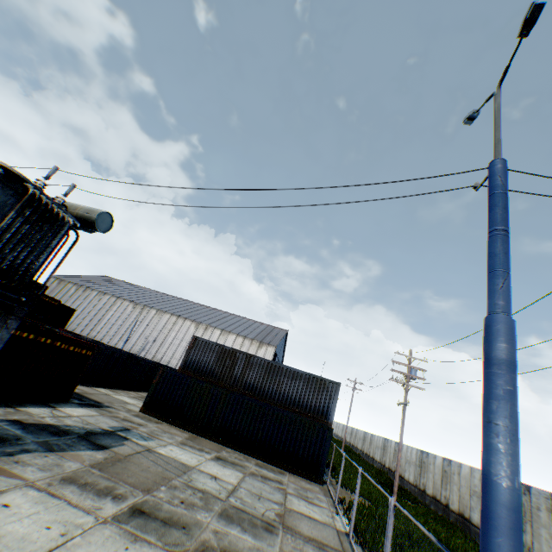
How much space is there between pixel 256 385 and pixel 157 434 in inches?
314

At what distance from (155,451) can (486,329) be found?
13.0 metres

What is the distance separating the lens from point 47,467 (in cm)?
729

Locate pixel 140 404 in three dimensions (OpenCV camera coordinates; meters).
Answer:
(-10.34, 9.75, 21.00)

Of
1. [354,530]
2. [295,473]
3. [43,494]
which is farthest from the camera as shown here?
[295,473]

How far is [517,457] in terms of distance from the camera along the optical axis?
2.69 m

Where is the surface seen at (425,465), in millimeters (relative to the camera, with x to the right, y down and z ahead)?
(12377, 15659, 22828)

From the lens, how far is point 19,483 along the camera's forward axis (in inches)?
245

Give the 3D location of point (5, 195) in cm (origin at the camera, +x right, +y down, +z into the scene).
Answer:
(-694, -207, 708)

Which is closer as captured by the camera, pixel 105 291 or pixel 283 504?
pixel 283 504

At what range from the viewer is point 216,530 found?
7176 mm

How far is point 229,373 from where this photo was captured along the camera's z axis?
837 inches

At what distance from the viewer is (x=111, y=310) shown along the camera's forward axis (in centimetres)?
5109

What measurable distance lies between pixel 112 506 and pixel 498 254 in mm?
9436

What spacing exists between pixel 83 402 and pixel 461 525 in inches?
927

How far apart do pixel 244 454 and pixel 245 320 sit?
42.7 metres

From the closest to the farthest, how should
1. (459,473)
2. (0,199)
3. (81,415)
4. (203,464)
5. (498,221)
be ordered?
(498,221), (0,199), (203,464), (81,415), (459,473)

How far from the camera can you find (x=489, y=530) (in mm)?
2514

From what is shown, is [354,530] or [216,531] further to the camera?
[354,530]

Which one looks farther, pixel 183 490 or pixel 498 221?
pixel 183 490

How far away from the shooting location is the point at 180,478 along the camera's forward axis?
31.8 feet

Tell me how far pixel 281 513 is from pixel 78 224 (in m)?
12.1

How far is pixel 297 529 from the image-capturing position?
8945 mm
